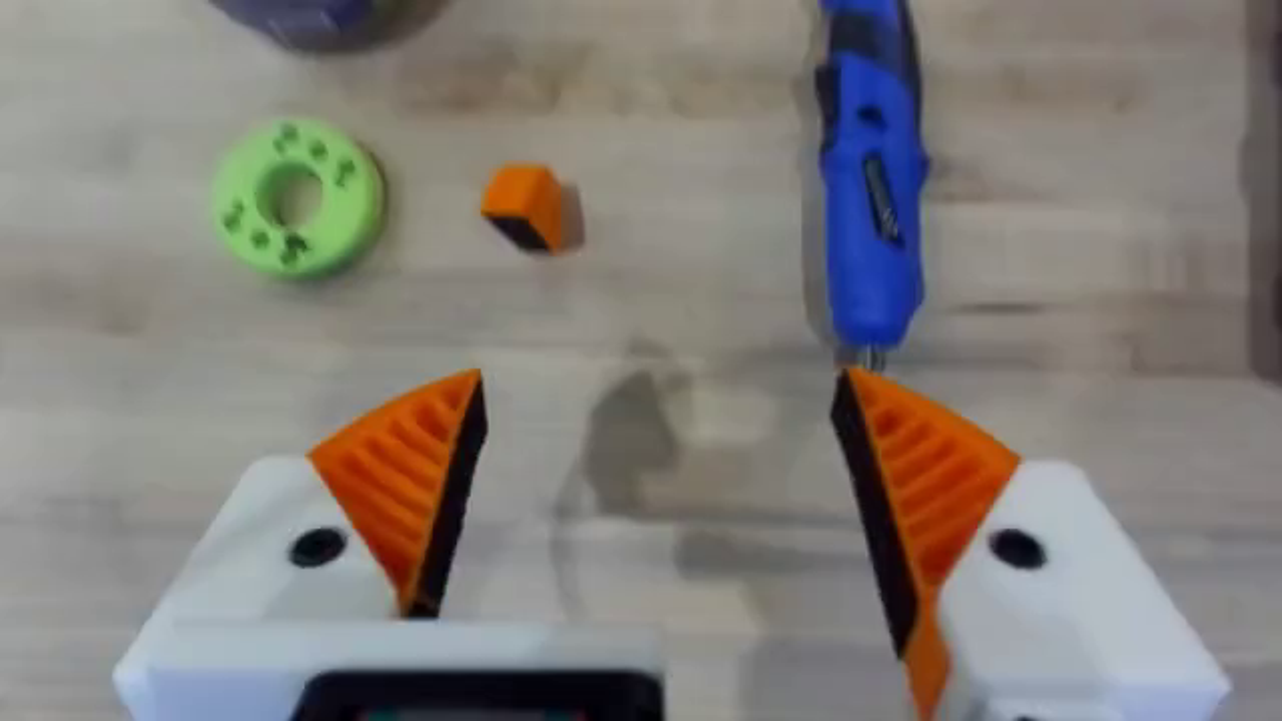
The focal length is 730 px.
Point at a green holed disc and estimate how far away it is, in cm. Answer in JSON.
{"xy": [295, 149], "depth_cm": 39.6}
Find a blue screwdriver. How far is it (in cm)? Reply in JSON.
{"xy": [874, 163], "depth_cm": 35.8}
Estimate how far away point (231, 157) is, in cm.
39.7
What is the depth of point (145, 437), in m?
0.406
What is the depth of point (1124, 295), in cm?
38.8
